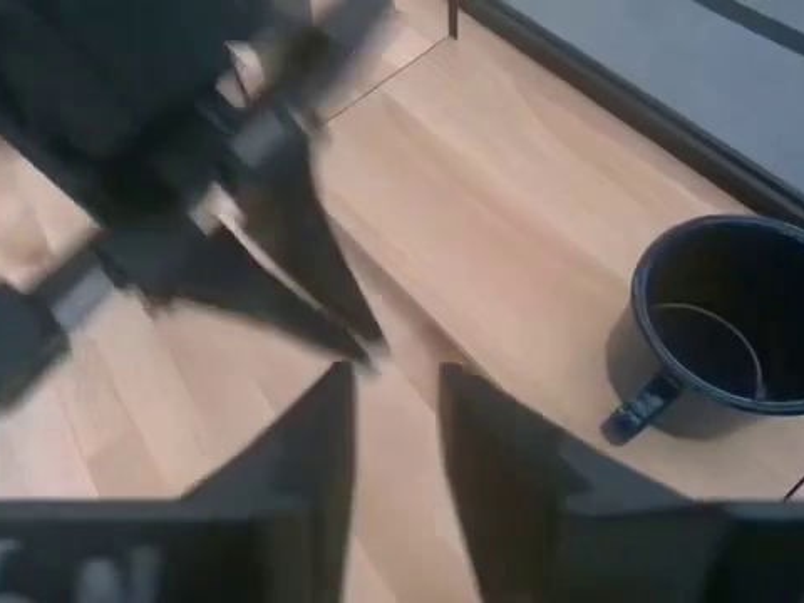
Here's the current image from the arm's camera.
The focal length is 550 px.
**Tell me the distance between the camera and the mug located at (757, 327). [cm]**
32.0

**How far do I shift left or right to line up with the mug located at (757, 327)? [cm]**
22.7 right

